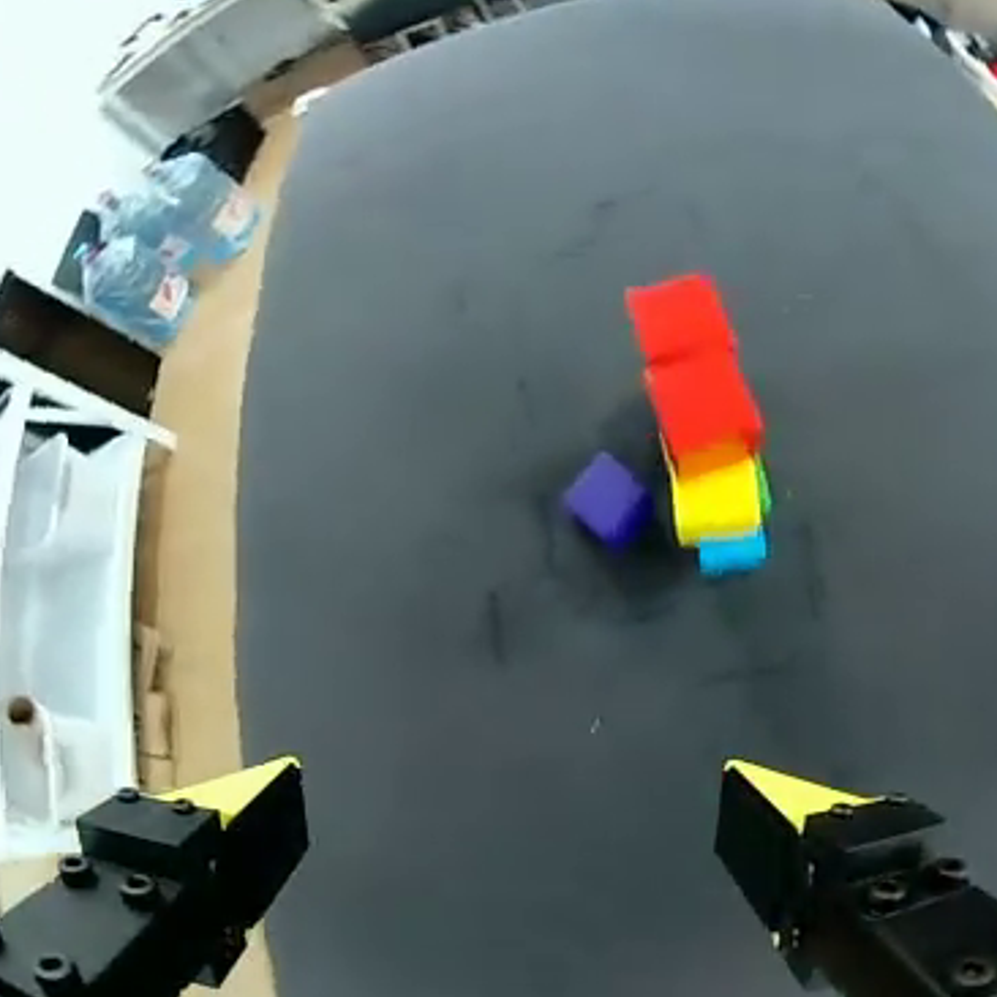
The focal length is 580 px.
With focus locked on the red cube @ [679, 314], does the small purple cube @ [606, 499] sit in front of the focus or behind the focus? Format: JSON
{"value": "behind the focus"}
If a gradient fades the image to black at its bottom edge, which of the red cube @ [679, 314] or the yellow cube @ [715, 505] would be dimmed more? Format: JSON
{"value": "the yellow cube"}
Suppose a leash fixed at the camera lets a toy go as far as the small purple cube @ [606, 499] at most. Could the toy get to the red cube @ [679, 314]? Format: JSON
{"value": "yes"}
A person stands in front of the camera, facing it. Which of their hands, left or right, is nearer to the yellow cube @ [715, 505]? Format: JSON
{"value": "left"}
